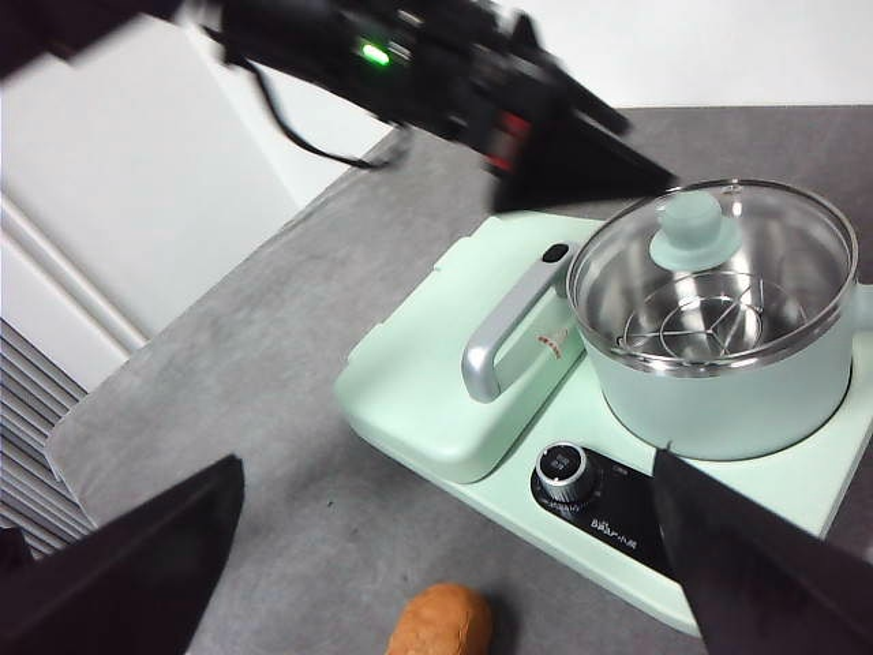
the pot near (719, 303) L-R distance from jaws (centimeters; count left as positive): -17.9
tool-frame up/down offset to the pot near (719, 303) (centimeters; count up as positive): -6.2
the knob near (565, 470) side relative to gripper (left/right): right
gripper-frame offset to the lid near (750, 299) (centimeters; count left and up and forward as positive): -19.3, -5.5, 26.9
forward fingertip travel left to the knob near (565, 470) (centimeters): 22.3
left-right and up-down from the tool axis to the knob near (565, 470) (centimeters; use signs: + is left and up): -7.4, -15.2
